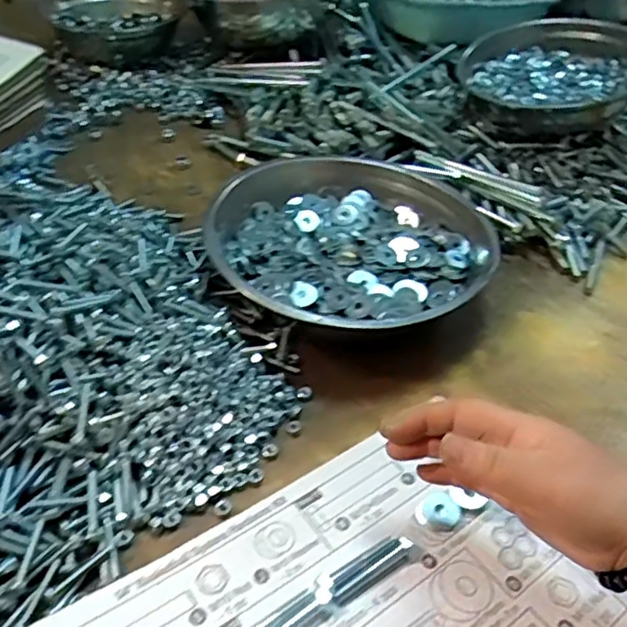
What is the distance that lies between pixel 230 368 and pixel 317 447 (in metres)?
0.087

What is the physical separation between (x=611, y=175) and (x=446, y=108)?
21.2 cm

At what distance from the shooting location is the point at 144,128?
82.1 centimetres

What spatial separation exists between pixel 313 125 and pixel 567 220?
316 millimetres

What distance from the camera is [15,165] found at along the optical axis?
2.316 ft

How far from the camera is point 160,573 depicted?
0.366 metres

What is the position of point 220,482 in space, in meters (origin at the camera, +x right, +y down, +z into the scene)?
(-0.063, 0.115, 0.432)

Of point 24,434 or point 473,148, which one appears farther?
point 473,148

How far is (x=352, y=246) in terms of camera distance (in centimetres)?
60.7

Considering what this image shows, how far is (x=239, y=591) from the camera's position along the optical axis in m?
0.362

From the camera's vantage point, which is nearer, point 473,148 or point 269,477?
point 269,477

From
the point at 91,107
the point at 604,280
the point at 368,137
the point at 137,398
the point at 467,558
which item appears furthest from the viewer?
the point at 91,107

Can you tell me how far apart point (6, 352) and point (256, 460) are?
0.180 metres

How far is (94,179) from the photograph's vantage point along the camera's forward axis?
0.720m

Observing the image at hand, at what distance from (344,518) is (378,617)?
0.062 meters

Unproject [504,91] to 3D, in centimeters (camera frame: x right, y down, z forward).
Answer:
(22.7, -26.4, 75.7)

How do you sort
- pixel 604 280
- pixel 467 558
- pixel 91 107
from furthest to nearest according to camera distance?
pixel 91 107 > pixel 604 280 > pixel 467 558

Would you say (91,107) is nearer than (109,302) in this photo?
No

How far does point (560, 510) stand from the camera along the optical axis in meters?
0.296

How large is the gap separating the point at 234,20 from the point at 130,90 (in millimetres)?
178

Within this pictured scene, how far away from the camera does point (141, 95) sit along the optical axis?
864 mm

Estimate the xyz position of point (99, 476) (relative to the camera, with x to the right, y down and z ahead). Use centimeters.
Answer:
(-13.8, 10.5, 41.0)

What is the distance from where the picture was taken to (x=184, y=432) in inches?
17.19
